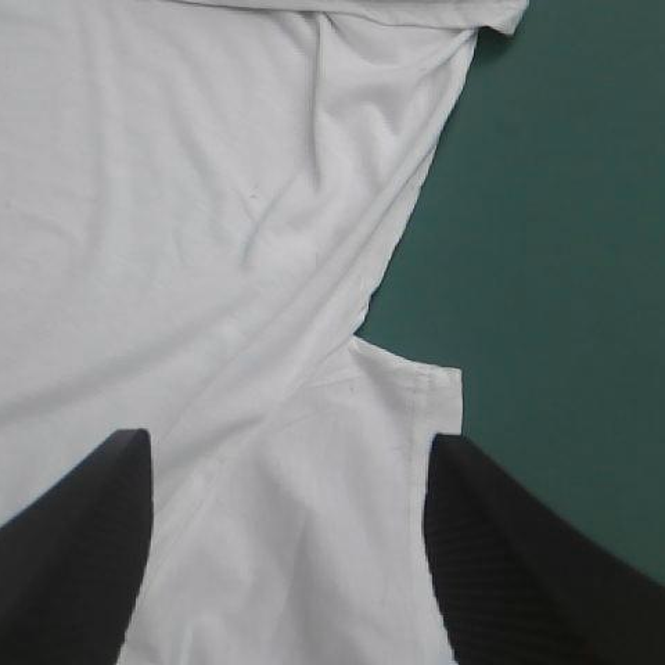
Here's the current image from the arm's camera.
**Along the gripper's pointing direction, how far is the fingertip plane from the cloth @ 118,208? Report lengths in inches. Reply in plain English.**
The axial distance from the jaws to the cloth @ 118,208 is 11.5 in.

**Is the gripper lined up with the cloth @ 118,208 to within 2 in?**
No.

